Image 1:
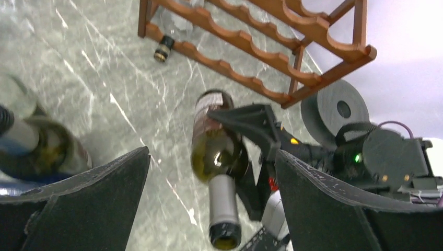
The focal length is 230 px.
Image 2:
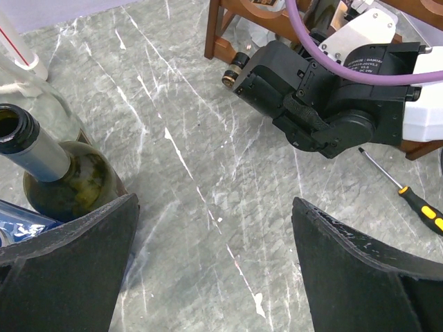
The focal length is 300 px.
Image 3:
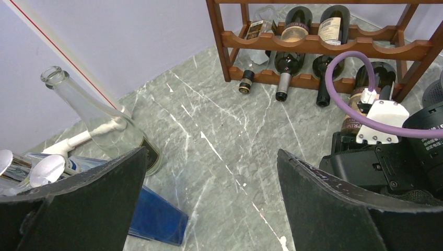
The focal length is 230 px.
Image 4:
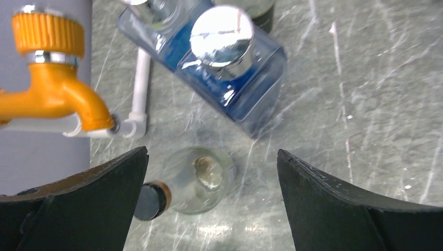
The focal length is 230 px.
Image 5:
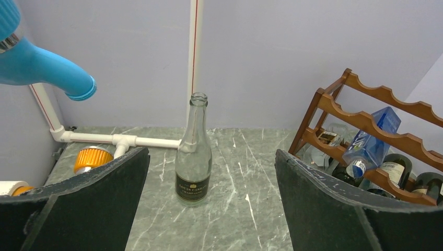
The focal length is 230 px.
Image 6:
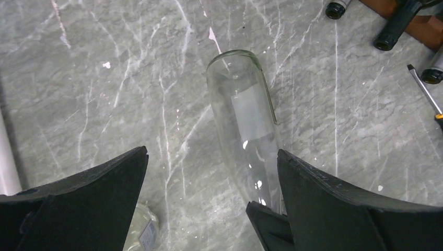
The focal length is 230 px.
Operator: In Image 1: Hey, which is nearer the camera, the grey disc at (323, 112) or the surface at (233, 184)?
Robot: The surface at (233, 184).
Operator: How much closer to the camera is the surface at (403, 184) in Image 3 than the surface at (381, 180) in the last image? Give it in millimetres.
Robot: 173 millimetres.
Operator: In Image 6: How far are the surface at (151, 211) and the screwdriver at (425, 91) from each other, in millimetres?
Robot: 507 millimetres.
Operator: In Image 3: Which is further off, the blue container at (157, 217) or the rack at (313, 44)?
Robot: The rack.
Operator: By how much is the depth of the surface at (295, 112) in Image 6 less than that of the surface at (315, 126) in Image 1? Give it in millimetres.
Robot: 273 millimetres.
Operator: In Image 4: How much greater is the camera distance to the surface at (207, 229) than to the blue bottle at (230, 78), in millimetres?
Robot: 277 millimetres.
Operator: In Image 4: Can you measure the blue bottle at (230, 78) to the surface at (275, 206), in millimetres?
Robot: 323 millimetres.
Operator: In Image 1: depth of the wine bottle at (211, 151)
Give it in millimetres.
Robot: 267 millimetres.
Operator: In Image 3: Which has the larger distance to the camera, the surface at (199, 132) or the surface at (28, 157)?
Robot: The surface at (199, 132).
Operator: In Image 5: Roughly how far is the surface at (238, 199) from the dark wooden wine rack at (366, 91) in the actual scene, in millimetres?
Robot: 489 millimetres.
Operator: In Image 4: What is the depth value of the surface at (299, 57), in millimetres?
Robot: 415 millimetres.
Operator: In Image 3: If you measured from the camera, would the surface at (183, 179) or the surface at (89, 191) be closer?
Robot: The surface at (89, 191).
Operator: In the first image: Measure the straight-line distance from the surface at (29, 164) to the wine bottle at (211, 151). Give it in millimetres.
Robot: 185 millimetres.
